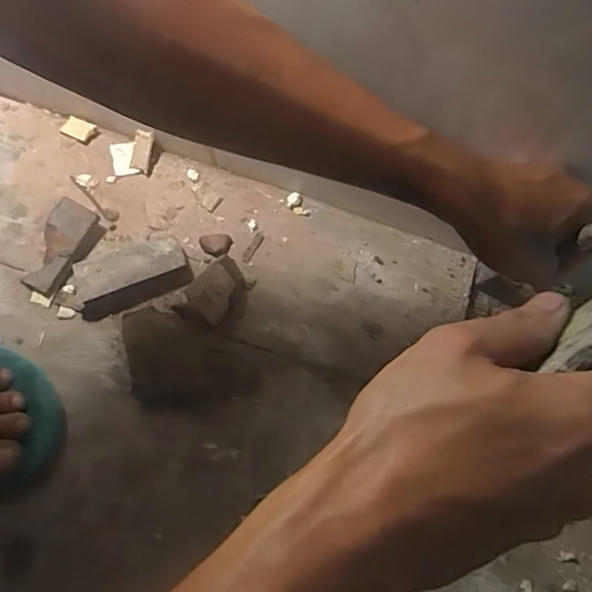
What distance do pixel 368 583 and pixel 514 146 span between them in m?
0.275

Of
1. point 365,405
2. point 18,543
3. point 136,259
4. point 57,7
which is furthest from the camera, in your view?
point 136,259

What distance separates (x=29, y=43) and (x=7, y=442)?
0.270 m

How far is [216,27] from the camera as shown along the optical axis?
0.228m

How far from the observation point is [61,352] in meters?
0.420

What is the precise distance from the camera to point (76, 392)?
0.410m

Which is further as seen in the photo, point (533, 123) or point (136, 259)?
point (136, 259)

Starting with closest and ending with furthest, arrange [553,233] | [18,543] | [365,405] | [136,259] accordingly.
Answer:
[365,405]
[553,233]
[18,543]
[136,259]

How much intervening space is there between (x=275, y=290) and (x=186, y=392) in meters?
0.113

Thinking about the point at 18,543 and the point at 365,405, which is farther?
the point at 18,543

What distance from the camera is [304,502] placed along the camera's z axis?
0.169 meters

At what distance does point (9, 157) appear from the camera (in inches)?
19.30

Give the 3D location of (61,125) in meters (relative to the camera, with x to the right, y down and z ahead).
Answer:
(-0.227, -0.165, 0.507)

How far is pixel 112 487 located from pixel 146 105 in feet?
0.894

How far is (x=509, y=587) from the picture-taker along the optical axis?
36.6 centimetres

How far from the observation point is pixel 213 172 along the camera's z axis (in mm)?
489

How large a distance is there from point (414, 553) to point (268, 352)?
0.271 m

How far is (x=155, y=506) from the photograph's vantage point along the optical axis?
0.377 m

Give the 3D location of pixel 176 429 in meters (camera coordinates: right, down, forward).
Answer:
(-0.091, 0.103, 0.402)

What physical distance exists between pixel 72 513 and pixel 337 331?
239mm

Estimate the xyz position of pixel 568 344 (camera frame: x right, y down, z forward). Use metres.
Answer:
(0.105, 0.019, 0.201)

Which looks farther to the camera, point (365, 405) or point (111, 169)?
point (111, 169)

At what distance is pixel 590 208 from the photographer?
12.32 inches
